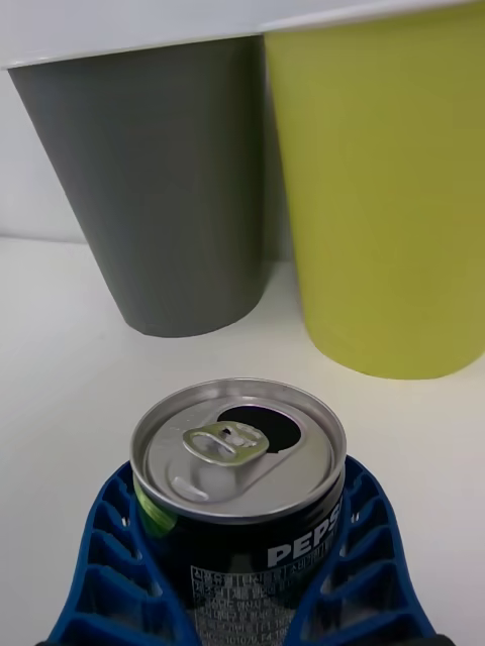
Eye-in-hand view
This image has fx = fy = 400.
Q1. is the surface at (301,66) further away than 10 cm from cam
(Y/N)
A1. Y

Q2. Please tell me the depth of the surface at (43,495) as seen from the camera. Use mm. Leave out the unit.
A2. 249

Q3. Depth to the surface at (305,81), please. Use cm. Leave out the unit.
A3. 20.6

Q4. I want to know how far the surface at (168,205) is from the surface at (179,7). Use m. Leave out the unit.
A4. 0.220

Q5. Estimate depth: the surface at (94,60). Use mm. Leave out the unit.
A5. 230

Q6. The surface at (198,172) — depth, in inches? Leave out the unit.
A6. 11.3

